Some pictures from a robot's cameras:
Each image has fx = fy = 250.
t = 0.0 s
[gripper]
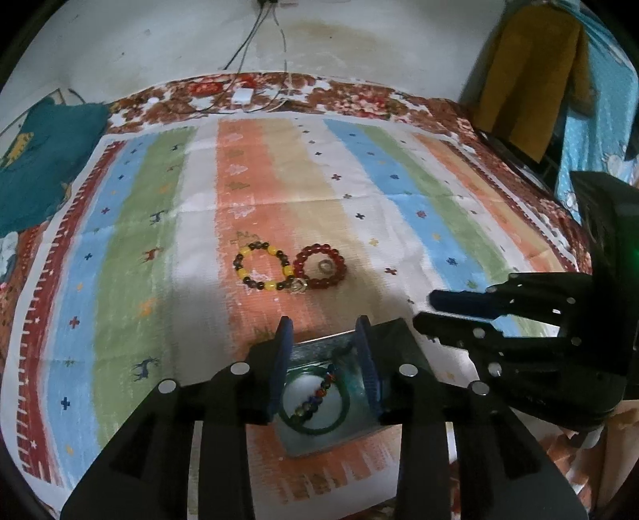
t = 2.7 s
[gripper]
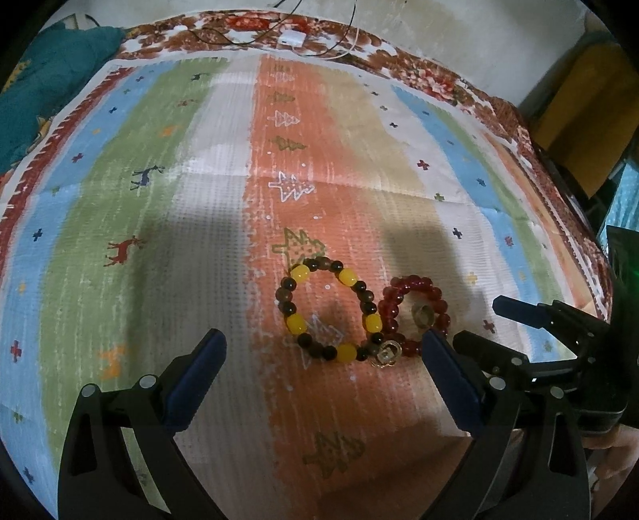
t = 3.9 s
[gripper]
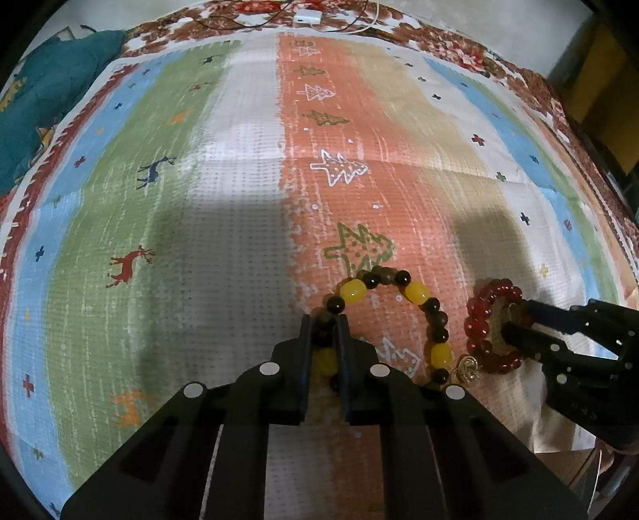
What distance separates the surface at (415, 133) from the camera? 214 millimetres.
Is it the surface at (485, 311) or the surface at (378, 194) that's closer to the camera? The surface at (485, 311).
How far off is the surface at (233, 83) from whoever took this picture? 215 millimetres.
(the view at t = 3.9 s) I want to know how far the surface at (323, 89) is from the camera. 228 millimetres.
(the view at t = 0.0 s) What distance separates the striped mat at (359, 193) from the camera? 457 millimetres.
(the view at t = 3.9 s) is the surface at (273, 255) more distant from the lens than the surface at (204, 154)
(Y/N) N.
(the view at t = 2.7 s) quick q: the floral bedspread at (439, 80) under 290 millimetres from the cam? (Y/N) N.
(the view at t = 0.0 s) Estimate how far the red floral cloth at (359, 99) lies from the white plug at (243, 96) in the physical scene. 460 millimetres.
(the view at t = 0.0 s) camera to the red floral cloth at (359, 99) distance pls 832 millimetres.
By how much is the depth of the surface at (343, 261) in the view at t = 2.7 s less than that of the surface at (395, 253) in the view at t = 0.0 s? 177 millimetres.
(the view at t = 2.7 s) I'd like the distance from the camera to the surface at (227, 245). 173 millimetres.
